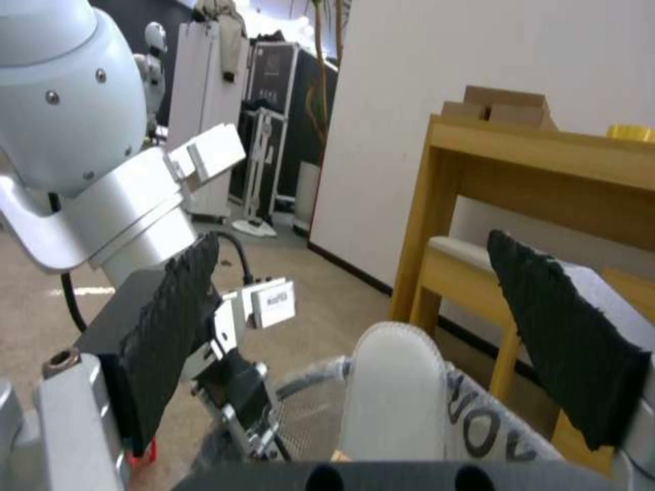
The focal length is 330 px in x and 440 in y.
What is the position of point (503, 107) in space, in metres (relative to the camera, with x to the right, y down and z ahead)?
(0.629, -0.377, 1.194)

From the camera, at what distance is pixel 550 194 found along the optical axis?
1.365m

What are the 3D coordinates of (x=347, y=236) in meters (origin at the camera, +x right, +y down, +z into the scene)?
(0.126, -0.052, 2.228)

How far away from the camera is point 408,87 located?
1.931 meters

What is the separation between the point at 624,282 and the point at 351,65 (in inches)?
69.17

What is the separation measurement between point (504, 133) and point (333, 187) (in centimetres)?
128.0

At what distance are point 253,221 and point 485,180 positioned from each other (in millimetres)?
1660

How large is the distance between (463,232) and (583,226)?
0.483 meters

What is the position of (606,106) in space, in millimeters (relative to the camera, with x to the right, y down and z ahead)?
(1104, -418, 1317)

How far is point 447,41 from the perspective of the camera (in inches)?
69.62

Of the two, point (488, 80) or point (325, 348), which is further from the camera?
point (488, 80)

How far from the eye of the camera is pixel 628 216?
1206 millimetres

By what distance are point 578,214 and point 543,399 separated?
0.565m

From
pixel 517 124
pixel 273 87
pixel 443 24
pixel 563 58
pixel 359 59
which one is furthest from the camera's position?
pixel 273 87

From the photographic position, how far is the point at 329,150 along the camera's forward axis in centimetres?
234.7

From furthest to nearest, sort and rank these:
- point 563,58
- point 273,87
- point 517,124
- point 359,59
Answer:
point 273,87 > point 359,59 > point 563,58 > point 517,124

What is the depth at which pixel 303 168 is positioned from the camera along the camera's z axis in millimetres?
2761

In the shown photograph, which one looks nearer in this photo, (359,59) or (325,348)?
(325,348)

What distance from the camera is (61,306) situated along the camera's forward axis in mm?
1040

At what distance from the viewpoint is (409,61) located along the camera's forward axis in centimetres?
192.3

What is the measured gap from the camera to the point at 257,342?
1195 mm

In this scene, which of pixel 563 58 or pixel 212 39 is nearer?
pixel 563 58

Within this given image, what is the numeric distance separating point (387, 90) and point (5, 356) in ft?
6.257
